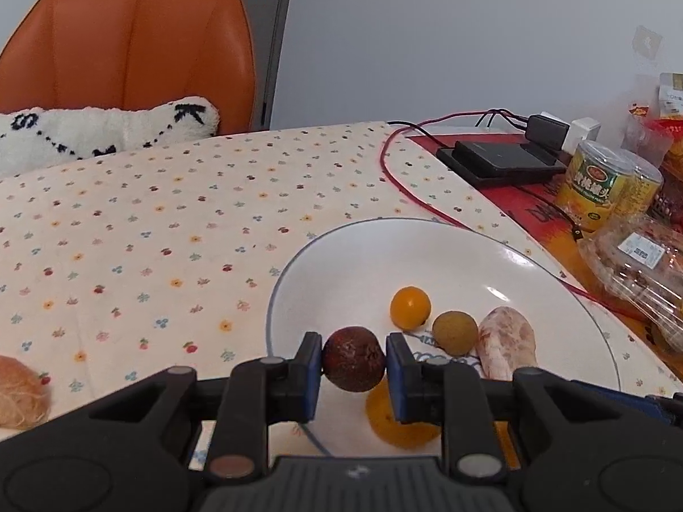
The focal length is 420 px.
> If the image were mistakenly rotated 180 degrees, which side of centre would the green-brown fruit at (x=454, y=330) land on, left or right?
left
> In a right-to-left scan of the image, is the green-brown fruit at (x=454, y=330) met before or after the midpoint?
before
